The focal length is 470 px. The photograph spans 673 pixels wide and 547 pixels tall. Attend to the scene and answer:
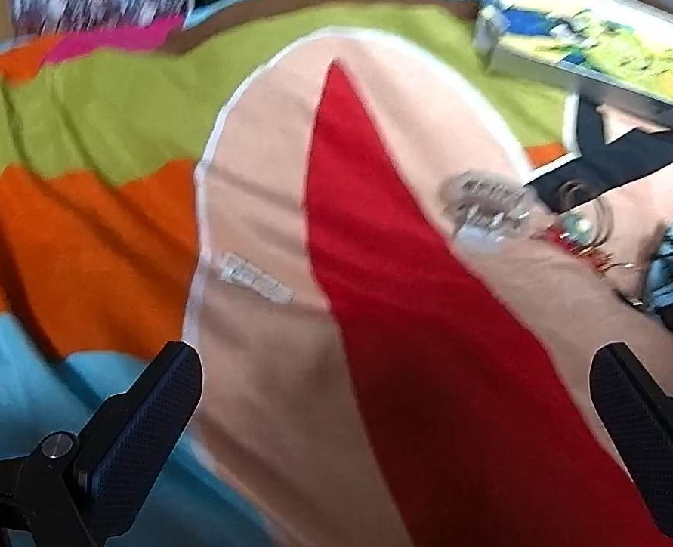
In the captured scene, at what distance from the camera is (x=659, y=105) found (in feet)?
1.138

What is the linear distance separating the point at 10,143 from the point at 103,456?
42.7cm

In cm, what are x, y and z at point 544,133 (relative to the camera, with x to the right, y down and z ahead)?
(18.7, -12.4, 37.4)

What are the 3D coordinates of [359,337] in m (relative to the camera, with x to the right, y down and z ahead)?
(0.011, 0.033, 0.241)

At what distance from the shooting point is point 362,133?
0.366 m

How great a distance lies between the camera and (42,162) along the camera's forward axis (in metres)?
0.355

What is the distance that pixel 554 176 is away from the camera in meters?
0.360

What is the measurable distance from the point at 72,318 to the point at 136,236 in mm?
88

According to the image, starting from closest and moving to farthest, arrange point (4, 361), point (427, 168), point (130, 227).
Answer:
point (4, 361) < point (130, 227) < point (427, 168)

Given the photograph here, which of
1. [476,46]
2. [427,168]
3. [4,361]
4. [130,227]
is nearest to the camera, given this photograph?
[4,361]

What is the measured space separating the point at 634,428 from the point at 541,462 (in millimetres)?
122

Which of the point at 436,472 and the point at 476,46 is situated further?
the point at 476,46

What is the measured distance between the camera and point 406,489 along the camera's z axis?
18.4 cm

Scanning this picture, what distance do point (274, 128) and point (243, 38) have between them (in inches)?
6.12

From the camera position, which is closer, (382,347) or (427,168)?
(382,347)

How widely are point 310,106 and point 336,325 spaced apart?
8.08 inches

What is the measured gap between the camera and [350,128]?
1.200 ft

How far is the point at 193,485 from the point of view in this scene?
0.180 meters

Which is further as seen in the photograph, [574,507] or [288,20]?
[288,20]

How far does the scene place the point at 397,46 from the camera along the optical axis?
399 mm

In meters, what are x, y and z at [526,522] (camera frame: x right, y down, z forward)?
(0.077, 0.111, 0.168)

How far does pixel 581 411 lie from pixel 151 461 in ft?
0.670

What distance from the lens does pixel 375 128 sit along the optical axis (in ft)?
1.219
